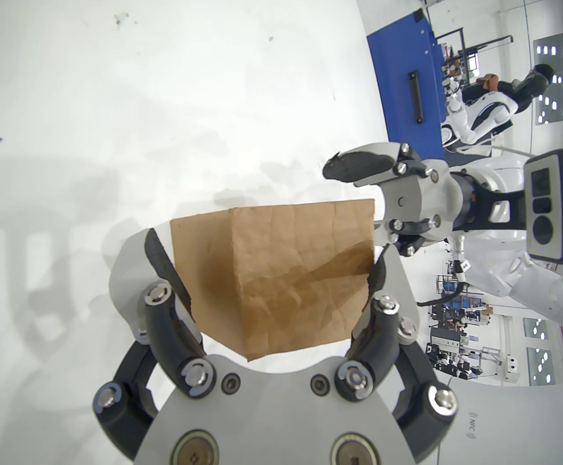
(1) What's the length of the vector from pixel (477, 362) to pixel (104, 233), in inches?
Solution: about 320.7 in
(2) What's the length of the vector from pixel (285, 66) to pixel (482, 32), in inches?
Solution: about 265.5 in
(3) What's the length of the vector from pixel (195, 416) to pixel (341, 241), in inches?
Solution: about 3.7 in
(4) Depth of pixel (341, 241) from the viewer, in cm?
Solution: about 11.2 cm
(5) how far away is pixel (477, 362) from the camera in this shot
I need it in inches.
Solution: about 202.0 in
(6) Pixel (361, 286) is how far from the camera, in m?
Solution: about 0.119 m
